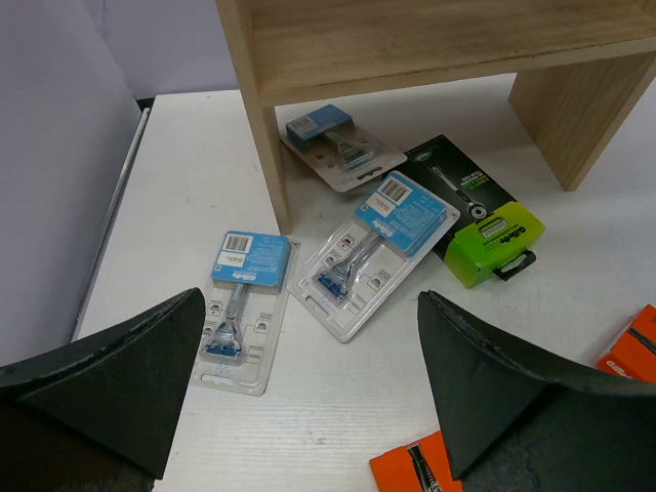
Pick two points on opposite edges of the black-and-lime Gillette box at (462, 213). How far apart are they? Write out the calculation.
Physical size ≈ 18.8 cm
Opposite edges: (407, 159), (519, 270)
Size in pixels = sqrt((519 - 407)^2 + (270 - 159)^2) = 158 px
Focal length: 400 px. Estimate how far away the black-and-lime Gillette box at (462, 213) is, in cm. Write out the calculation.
Distance = focal length * physical size / size in pixels = 400 * 18.8 / 158 = 47.6 cm
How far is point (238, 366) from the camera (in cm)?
43.7
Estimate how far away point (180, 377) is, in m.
0.125
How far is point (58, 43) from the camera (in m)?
0.520
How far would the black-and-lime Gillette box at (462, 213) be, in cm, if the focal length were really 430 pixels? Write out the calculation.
Distance = focal length * physical size / size in pixels = 430 * 18.8 / 158 = 51.2 cm
